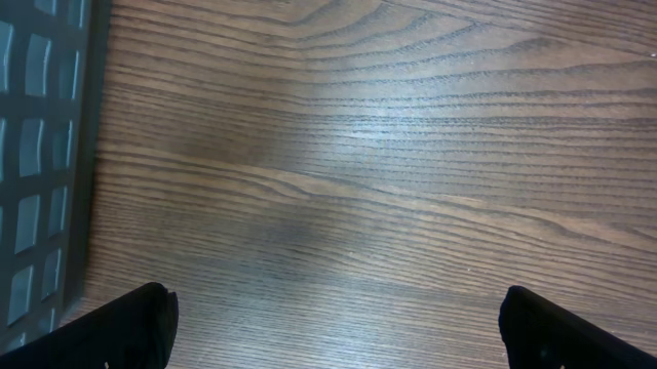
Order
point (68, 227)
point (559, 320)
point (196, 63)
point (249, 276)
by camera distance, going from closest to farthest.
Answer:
point (559, 320) → point (68, 227) → point (196, 63) → point (249, 276)

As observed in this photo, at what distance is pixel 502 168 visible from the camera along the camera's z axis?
0.242m

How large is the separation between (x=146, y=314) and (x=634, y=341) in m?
0.362

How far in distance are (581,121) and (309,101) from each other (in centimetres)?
19.7

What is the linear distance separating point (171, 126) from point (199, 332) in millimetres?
153

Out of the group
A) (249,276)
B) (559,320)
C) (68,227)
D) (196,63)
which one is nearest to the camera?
(559,320)

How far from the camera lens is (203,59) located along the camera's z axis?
0.219m

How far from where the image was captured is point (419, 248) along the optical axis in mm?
248

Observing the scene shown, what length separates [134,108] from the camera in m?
0.222

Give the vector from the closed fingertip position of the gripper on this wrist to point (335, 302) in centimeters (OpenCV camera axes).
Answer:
(0.6, 5.5, 15.6)

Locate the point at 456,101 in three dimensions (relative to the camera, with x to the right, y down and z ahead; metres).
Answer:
(0.089, -0.058, 0.232)

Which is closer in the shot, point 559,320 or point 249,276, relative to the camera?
point 559,320

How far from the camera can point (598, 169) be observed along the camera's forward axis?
0.806 feet

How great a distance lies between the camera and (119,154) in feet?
0.740

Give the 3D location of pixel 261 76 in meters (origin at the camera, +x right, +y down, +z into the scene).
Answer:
(-0.045, -0.073, 0.223)

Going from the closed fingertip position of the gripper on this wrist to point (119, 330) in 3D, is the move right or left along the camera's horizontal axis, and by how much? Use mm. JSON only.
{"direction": "left", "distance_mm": 46}

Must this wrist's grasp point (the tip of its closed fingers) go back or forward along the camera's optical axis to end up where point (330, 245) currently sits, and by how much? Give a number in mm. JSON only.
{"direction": "forward", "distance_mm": 148}

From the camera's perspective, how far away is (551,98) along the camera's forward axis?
0.236 metres

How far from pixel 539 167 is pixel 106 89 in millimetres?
307

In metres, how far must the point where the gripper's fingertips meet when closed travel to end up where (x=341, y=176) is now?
0.147

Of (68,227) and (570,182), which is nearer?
(68,227)

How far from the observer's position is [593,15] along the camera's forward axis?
0.228 meters

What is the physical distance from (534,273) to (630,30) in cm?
18.6

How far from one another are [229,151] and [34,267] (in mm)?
121

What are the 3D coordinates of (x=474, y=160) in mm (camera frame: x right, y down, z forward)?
(105, -18, 240)

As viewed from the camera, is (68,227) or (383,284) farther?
(383,284)

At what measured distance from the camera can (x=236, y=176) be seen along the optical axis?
0.762 feet
